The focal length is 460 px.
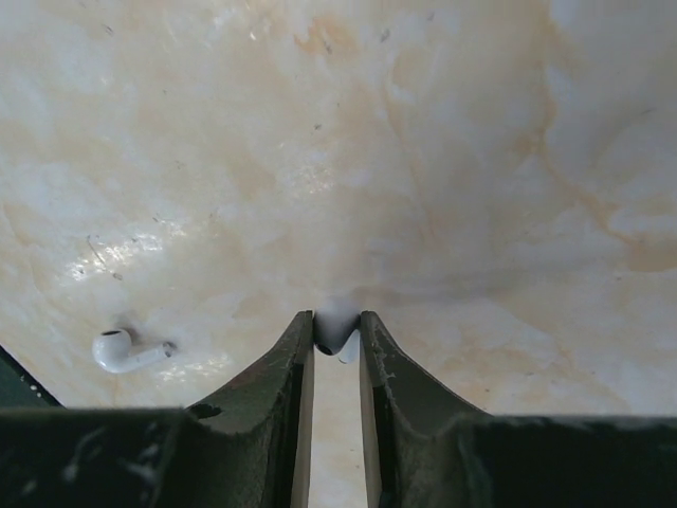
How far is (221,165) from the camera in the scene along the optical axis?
0.15 meters

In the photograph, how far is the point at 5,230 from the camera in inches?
7.13

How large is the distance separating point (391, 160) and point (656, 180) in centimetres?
7.2

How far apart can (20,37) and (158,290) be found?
93 millimetres

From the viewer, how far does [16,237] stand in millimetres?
182

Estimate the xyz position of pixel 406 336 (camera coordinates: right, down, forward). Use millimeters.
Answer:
(25, 30, 169)

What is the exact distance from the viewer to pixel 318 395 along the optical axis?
0.20 metres

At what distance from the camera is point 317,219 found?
14.9 centimetres

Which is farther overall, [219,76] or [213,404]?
[219,76]

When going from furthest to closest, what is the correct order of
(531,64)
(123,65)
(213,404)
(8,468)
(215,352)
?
(215,352) → (123,65) → (531,64) → (213,404) → (8,468)

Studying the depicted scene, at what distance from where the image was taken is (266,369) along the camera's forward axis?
94mm

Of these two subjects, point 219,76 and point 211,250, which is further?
point 211,250

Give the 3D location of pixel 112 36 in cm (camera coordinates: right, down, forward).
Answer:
(-6.4, -6.1, 13.0)

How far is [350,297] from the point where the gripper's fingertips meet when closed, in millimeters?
17

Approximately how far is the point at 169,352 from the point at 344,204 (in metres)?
0.11

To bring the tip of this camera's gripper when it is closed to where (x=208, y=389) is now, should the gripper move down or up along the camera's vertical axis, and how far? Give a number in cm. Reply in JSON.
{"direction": "down", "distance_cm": 4.1}

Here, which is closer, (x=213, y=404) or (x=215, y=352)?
(x=213, y=404)

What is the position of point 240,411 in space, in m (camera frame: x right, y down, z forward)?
(-0.015, 0.024, 0.071)

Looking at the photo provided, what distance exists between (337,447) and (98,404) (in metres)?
0.12

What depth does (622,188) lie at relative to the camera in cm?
12.4

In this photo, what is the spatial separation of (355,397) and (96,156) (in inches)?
5.27

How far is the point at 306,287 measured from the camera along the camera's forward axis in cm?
16.6

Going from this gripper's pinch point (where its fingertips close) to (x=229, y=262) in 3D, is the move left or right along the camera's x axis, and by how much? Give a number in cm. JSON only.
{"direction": "left", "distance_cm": 4.0}

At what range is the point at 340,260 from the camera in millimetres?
157

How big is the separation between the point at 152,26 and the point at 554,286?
0.466 ft

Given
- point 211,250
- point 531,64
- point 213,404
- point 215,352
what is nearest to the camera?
point 213,404

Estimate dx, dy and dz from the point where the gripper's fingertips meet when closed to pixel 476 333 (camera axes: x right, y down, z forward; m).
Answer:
(0.049, 0.007, 0.013)
